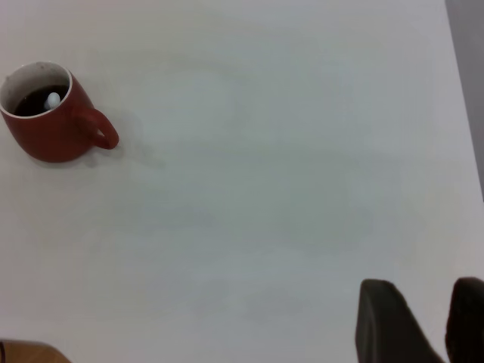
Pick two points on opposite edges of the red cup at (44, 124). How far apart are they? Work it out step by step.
Real size ≈ 9.7 cm
Edge pixels: (20, 144), (85, 92)
Size in the image = √((85 − 20)² + (144 − 92)²) = 83 px
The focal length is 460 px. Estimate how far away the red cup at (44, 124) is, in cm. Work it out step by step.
Distance = focal length × real size ÷ size in the image = 460 × 9.7 ÷ 83 = 53.8 cm
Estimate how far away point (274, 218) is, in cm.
52.0
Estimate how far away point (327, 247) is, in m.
0.505
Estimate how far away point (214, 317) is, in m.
0.468
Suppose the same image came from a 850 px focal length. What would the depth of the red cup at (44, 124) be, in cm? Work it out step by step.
Distance = focal length × real size ÷ size in the image = 850 × 9.7 ÷ 83 = 99.3 cm
